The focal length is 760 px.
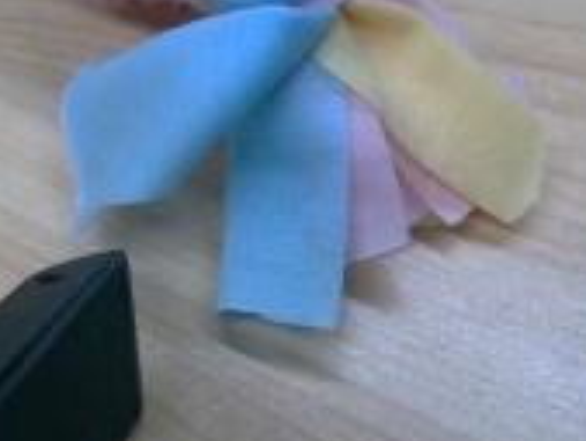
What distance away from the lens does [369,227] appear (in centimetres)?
10.3

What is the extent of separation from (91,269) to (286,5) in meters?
0.040

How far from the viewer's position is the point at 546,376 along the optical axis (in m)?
0.099

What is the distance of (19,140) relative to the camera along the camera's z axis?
5.03 inches

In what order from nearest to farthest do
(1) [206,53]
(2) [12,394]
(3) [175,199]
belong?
(2) [12,394]
(1) [206,53]
(3) [175,199]

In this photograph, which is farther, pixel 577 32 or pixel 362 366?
pixel 577 32

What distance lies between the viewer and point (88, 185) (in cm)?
10.5

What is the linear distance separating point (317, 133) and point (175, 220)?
2.9 centimetres

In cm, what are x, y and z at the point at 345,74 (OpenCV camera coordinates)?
(0.7, -1.9, 10.0)

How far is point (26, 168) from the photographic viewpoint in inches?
4.90

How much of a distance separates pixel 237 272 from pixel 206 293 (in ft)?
0.034

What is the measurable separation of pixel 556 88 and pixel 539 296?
3.9 centimetres

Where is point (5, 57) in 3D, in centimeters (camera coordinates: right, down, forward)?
(-4.9, -2.8, 13.7)

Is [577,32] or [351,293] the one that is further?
[577,32]

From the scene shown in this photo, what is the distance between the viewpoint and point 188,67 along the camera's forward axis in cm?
9.7

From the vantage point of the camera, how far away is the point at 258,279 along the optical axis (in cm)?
10.1

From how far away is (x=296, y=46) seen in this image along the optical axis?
95mm

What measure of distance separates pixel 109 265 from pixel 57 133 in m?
0.048

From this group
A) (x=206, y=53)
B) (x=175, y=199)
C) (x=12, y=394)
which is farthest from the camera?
(x=175, y=199)

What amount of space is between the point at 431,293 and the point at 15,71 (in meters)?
0.081

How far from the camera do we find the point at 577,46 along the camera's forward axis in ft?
0.422

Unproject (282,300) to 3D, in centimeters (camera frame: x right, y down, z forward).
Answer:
(-0.1, 1.1, 9.9)

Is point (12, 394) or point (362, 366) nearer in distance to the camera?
point (12, 394)
